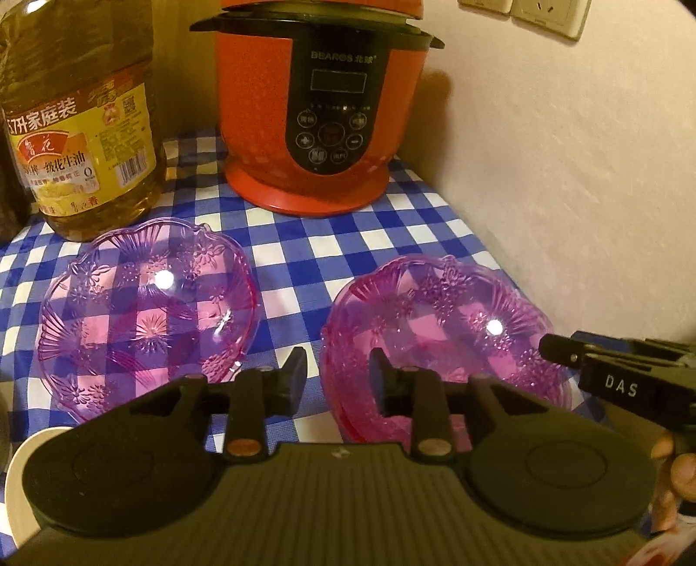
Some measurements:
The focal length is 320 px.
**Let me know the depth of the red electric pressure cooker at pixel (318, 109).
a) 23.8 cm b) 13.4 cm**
a)

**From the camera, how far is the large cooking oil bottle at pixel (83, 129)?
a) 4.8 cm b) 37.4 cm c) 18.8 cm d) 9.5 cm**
c)

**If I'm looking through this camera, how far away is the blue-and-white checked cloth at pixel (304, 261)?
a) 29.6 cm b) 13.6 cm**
a)

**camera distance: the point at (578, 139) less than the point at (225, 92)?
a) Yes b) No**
a)

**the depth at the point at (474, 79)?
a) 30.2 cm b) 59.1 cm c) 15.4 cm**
a)

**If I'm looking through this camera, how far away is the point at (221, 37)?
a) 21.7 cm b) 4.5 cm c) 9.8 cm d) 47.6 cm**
a)

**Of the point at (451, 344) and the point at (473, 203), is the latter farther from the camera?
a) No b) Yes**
b)

